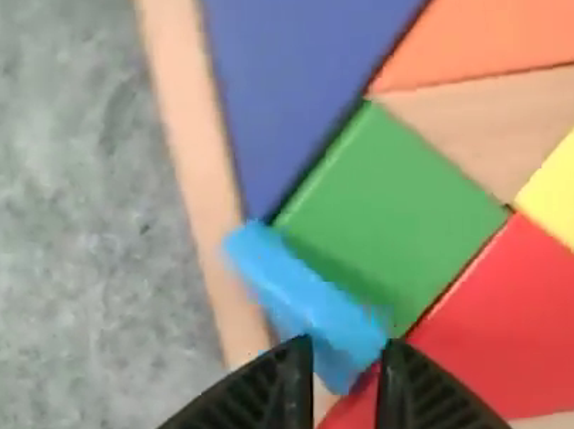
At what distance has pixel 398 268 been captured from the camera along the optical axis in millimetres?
130

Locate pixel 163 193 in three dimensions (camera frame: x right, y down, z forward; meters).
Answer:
(-0.025, -0.004, 0.138)

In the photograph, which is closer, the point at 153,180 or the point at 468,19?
the point at 468,19

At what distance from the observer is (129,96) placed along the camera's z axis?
0.433 feet

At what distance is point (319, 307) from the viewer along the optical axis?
0.406 ft

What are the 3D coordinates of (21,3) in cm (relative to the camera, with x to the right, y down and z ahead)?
(-4.8, -3.9, 12.7)

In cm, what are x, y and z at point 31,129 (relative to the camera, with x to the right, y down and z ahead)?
(-4.9, -1.6, 13.4)

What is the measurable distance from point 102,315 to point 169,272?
1.8cm

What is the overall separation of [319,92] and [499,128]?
3.5 cm

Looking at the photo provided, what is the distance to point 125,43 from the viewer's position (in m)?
0.129

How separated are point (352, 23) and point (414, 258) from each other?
1.85 inches

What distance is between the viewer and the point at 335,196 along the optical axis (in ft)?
0.414

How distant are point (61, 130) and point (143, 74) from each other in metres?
0.020

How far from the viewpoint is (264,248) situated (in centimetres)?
12.6

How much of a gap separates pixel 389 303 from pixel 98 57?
0.245 ft

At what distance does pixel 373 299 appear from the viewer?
13.2 centimetres

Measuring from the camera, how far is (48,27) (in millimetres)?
129

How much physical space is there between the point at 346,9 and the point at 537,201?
5.3 cm

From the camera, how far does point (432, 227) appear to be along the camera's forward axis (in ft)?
0.417

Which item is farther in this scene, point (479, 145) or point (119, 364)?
point (119, 364)

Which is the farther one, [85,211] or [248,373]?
[85,211]
